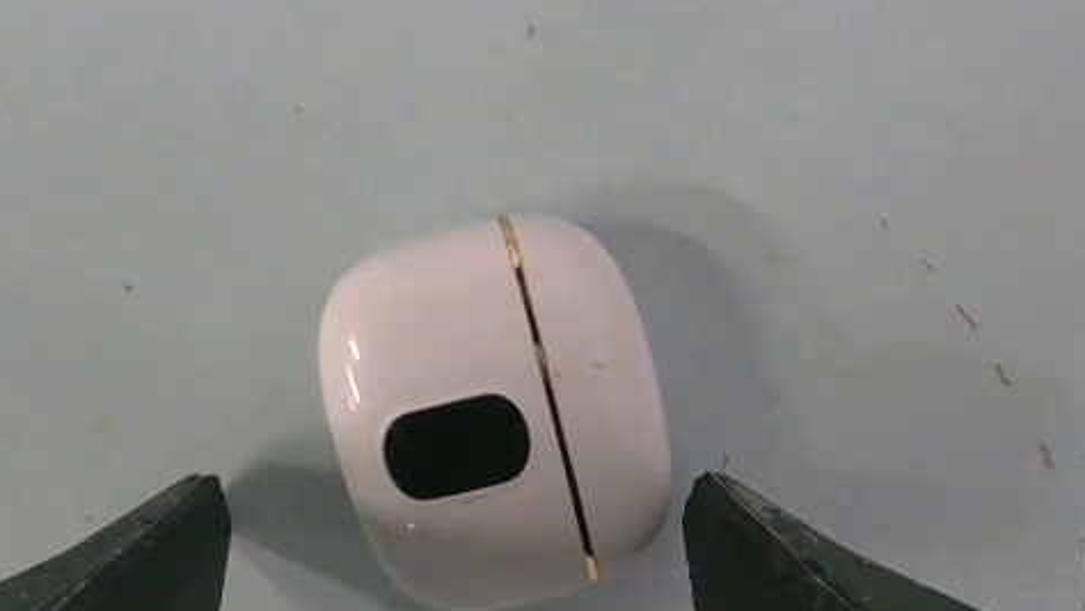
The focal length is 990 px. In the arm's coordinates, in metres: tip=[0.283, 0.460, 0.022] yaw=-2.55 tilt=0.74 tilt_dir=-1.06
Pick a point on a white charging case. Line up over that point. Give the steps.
White charging case: at (495, 410)
Going straight down, the gripper lands at: (455, 494)
Offset right in the picture ≈ 0.004 m
Offset up in the picture ≈ 0.017 m
Picture right, in the arm's axes = (cos(yaw), sin(yaw)) = (cos(-2.55), sin(-2.55)) = (-0.830, -0.558)
Picture up, in the arm's axes = (-sin(yaw), cos(yaw)) = (0.558, -0.830)
Move = offset right × picture right + offset up × picture up = 0.004 × (-0.830, -0.558) + 0.017 × (0.558, -0.830) = (0.006, -0.016) m
Goal = tip + move = (0.283, 0.460) + (0.006, -0.016) = (0.289, 0.444) m
Distance to move = √(0.006² + (-0.016)²) = 0.017 m
Lined up to begin with (within 0.02 m)? 0.017 < 0.02, so yes
